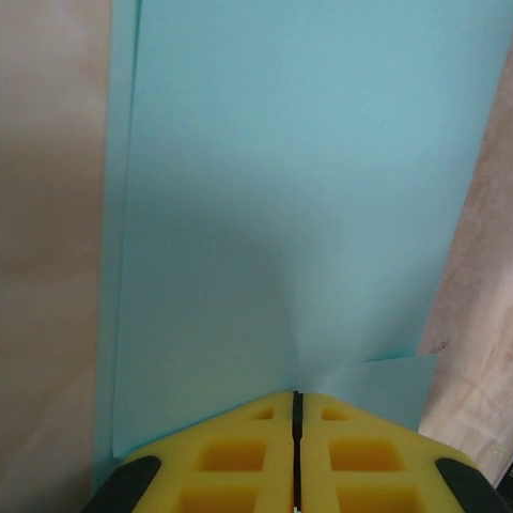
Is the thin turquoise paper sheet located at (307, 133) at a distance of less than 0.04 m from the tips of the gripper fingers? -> No
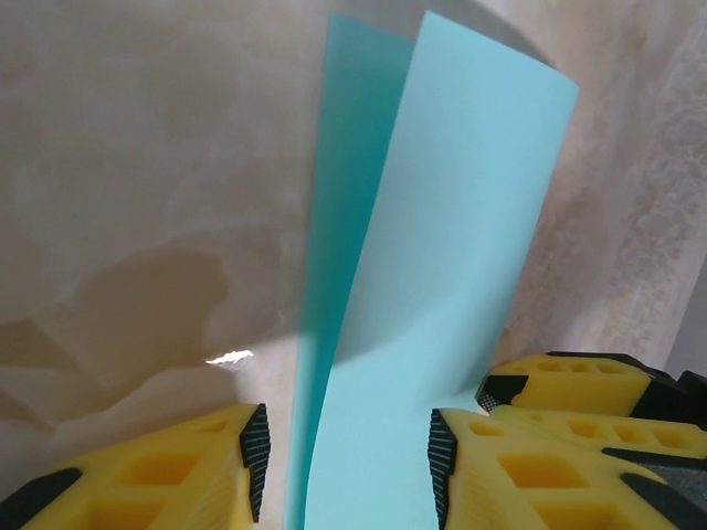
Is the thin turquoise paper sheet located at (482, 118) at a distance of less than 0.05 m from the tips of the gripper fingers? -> No
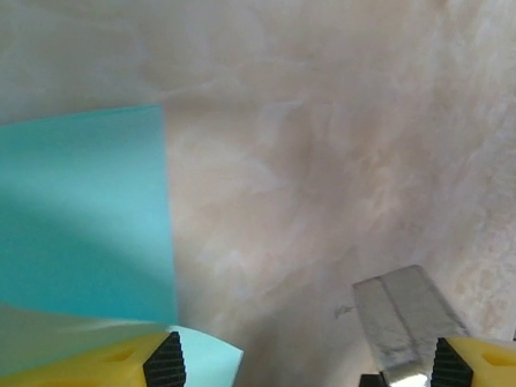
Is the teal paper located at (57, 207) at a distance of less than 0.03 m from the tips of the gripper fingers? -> No
